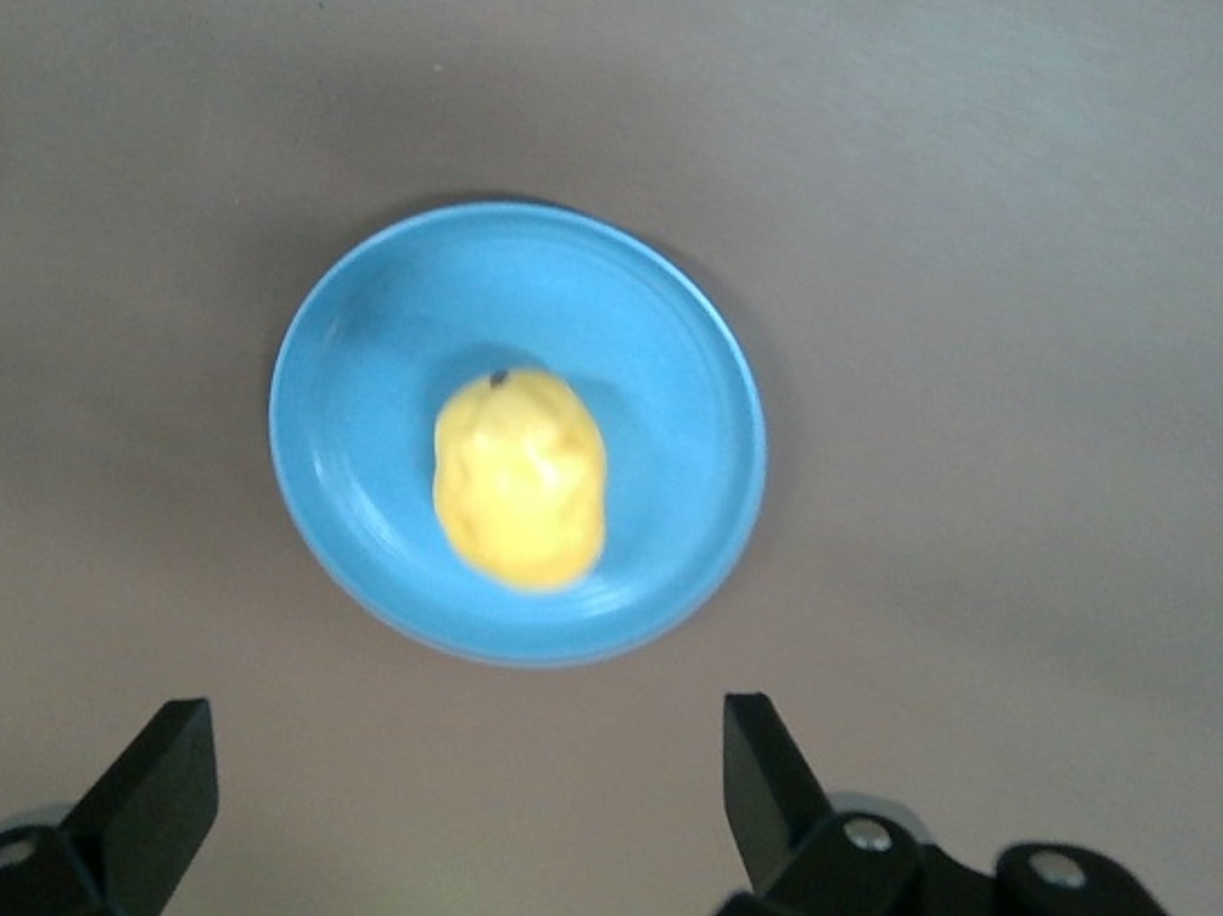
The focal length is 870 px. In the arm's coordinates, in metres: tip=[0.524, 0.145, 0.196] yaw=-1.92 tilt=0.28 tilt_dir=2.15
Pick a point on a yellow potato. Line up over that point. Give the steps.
Yellow potato: pixel (518, 487)
Going straight down, the gripper lands at: (566, 421)
Offset right in the image ≈ -0.016 m
Offset up in the image ≈ -0.022 m
Image right, in the arm's axes = (cos(yaw), sin(yaw)) = (cos(-1.92), sin(-1.92)) = (-0.342, -0.940)
Image up, in the arm's axes = (-sin(yaw), cos(yaw)) = (0.940, -0.342)
Move = offset right * image right + offset up * image up = -0.016 * (-0.342, -0.940) + (-0.022) * (0.940, -0.342) = (-0.015, 0.023) m
New position = tip + move = (0.524, 0.145) + (-0.015, 0.023) = (0.509, 0.168) m
Length of the move = sqrt((-0.015)^2 + 0.023^2) = 0.027 m
Lined up before the move (within 0.02 m)? 0.027 >= 0.02, so no
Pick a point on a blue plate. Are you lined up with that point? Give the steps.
Blue plate: pixel (460, 294)
Going straight down, the gripper lands at: (566, 421)
Offset right in the image ≈ -0.046 m
Offset up in the image ≈ 0.038 m
Image right, in the arm's axes = (cos(yaw), sin(yaw)) = (cos(-1.92), sin(-1.92)) = (-0.342, -0.940)
Image up, in the arm's axes = (-sin(yaw), cos(yaw)) = (0.940, -0.342)
Move = offset right * image right + offset up * image up = -0.046 * (-0.342, -0.940) + 0.038 * (0.940, -0.342) = (0.051, 0.030) m
New position = tip + move = (0.524, 0.145) + (0.051, 0.030) = (0.575, 0.175) m
Length of the move = sqrt(0.051^2 + 0.030^2) = 0.059 m
Lined up (within 0.02 m)? 0.059 >= 0.02, so no
